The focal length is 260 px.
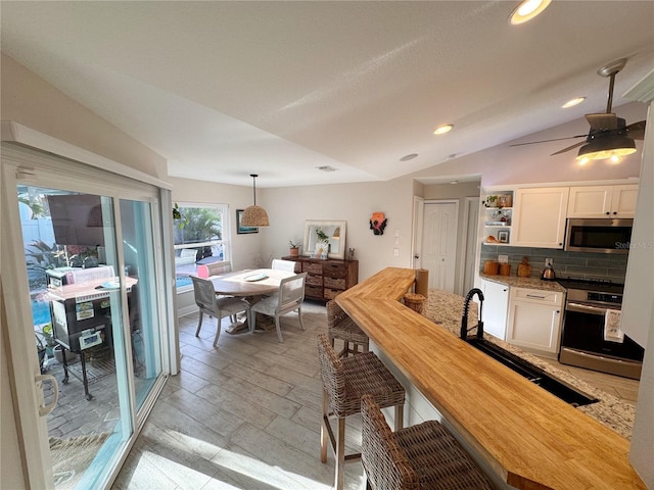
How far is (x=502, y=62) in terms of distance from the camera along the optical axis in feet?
4.96

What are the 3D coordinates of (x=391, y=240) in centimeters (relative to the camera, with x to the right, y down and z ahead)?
(116, -8, 462)

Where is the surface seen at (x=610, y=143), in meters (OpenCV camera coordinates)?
(2.30, -0.83, 2.09)

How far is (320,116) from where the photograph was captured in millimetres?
1725

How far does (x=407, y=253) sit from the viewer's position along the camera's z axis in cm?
451

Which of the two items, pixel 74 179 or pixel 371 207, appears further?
pixel 371 207

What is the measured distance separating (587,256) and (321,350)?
3856 millimetres

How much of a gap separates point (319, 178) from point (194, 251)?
2.62 m

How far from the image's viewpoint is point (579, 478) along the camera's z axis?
0.63 meters

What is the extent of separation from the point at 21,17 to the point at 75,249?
1.18 meters

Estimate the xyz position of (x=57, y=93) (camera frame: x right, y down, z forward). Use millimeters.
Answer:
(-1270, -716, 1215)

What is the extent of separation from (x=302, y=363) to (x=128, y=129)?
2693 millimetres

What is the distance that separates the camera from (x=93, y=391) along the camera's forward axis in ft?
5.85

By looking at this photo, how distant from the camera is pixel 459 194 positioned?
4703 millimetres

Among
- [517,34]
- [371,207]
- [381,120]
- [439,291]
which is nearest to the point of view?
[517,34]

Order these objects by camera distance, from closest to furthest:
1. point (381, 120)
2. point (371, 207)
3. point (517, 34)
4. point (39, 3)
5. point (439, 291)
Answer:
point (39, 3), point (517, 34), point (381, 120), point (439, 291), point (371, 207)

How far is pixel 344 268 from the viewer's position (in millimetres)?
4633

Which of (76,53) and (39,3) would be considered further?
(76,53)

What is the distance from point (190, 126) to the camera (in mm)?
1726

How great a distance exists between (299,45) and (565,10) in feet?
4.18

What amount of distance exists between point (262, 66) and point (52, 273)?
1.53 m

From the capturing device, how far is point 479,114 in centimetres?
227

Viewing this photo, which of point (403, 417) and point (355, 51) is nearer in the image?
point (355, 51)
